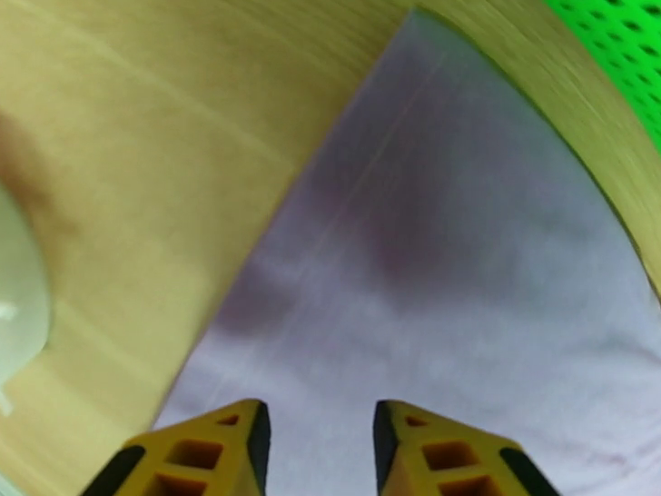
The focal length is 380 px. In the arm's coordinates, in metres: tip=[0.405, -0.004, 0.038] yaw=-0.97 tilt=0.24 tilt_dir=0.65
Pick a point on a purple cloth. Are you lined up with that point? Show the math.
Purple cloth: pixel (446, 266)
Where the gripper would land: (324, 354)
Error right in the picture ≈ 0.036 m
Error up in the picture ≈ 0.031 m
Picture right, in the arm's axes = (cos(yaw), sin(yaw)) = (cos(-0.97), sin(-0.97)) = (0.565, -0.825)
Picture up, in the arm's axes = (-sin(yaw), cos(yaw)) = (0.825, 0.565)
Move = error right · picture right + error up · picture up = 0.036 · (0.565, -0.825) + 0.031 · (0.825, 0.565) = (0.046, -0.012) m
Target = tip + move = (0.405, -0.004) + (0.046, -0.012) = (0.451, -0.016) m
Length of the move = √(0.046² + (-0.012)²) = 0.048 m
Lined up (within 0.02 m)? 0.048 ≥ 0.02, so no
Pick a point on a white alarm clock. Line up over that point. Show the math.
White alarm clock: pixel (10, 278)
Where the gripper would land: (324, 354)
Error right in the picture ≈ -0.109 m
Error up in the picture ≈ 0.028 m
Picture right, in the arm's axes = (cos(yaw), sin(yaw)) = (cos(-0.97), sin(-0.97)) = (0.565, -0.825)
Picture up, in the arm's axes = (-sin(yaw), cos(yaw)) = (0.825, 0.565)
Move = error right · picture right + error up · picture up = -0.109 · (0.565, -0.825) + 0.028 · (0.825, 0.565) = (-0.038, 0.106) m
Target = tip + move = (0.405, -0.004) + (-0.038, 0.106) = (0.367, 0.102) m
Length of the move = √((-0.038)² + 0.106²) = 0.113 m
Lined up before the move (within 0.02 m)? 0.113 ≥ 0.02, so no
